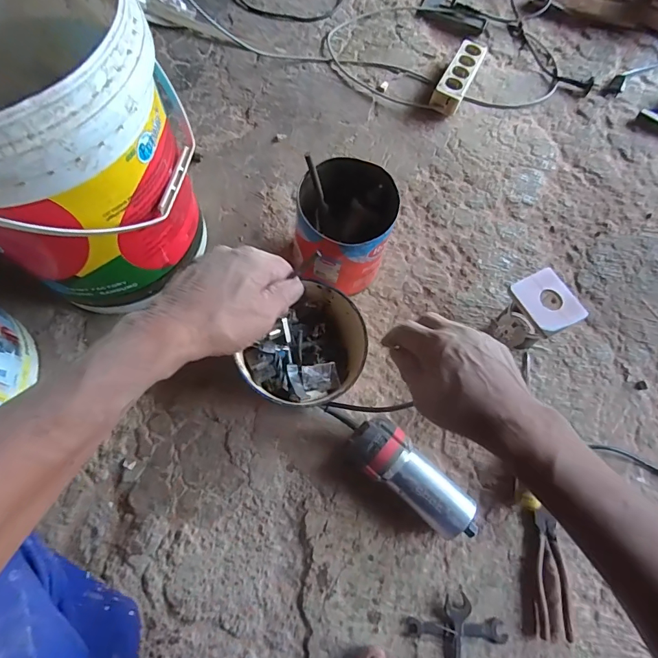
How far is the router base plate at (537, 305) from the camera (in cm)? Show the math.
Opposite edges: (525, 276), (569, 326)
Actual span across the view ≈ 9.3 cm
Span in the image = √((569 − 525)² + (326 − 276)²) = 67 px
Focal length ≈ 420 px
Depth = focal length × actual span / span in the image = 420 × 9.3 / 67 = 58.3 cm
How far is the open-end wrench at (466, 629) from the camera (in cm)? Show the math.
Opposite edges: (408, 632), (506, 633)
Actual span across the view ≈ 12.4 cm
Span in the image = √((506 − 408)² + (633 − 632)²) = 98 px
Depth = focal length × actual span / span in the image = 420 × 12.4 / 98 = 53.1 cm
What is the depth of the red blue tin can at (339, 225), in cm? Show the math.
Opposite edges: (347, 157), (348, 296)
Actual span across the view ≈ 21.8 cm
Span in the image = √((348 − 347)² + (296 − 157)²) = 139 px
Depth = focal length × actual span / span in the image = 420 × 21.8 / 139 = 65.9 cm
